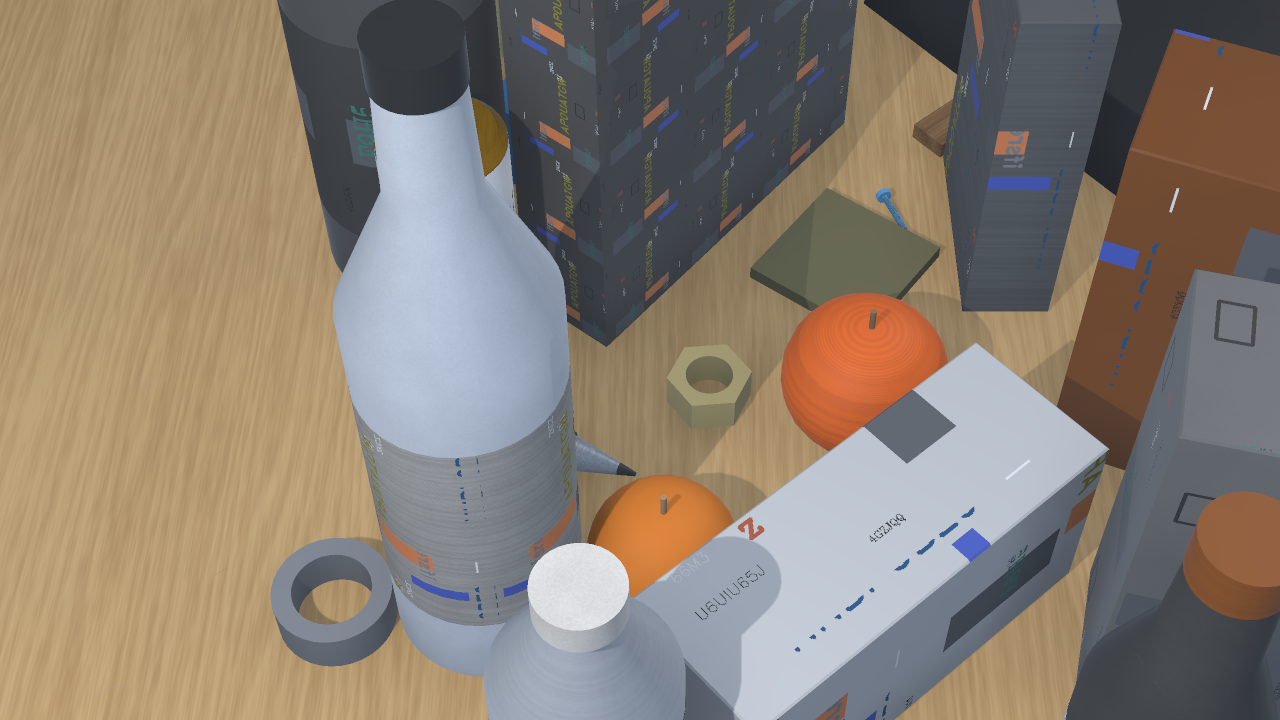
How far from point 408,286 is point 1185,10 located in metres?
0.483

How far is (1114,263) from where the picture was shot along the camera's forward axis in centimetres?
69.2

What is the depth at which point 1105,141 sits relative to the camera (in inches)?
34.01

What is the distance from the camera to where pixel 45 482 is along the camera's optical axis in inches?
30.82

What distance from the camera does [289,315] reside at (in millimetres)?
838

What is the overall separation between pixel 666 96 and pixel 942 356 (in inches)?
6.13

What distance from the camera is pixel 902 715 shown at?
2.333ft

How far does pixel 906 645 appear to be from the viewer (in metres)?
0.661

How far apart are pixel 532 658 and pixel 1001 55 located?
33.1 cm

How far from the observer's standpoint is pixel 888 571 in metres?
0.648

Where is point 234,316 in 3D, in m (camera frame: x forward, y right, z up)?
(0.838, -0.185, 0.020)

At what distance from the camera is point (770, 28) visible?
79.1cm

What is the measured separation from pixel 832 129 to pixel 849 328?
0.185 m

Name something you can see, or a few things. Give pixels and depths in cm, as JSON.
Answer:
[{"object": "box", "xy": [1022, 142], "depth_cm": 74.9}, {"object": "tile", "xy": [843, 255], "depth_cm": 84.8}]

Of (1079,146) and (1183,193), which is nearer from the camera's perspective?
(1183,193)

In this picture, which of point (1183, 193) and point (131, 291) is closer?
point (1183, 193)

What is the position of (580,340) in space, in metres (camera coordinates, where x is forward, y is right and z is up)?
(0.828, -0.027, 0.009)

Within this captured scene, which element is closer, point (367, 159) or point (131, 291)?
point (367, 159)
